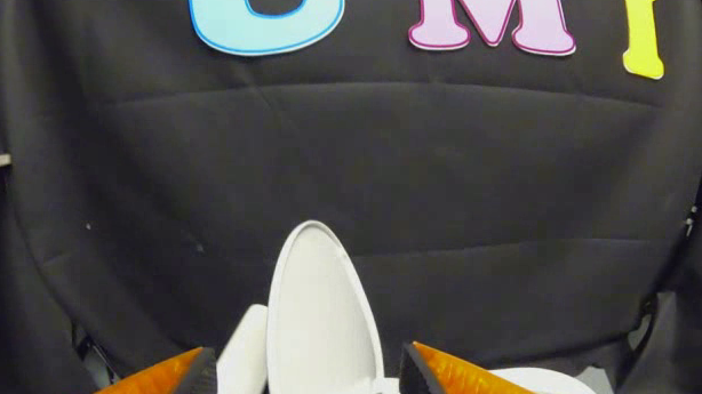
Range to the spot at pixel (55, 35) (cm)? Roughly 56.2 cm from the viewpoint.
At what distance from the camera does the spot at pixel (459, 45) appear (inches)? It's 25.3 in away.
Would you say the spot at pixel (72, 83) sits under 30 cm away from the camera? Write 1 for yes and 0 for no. 0
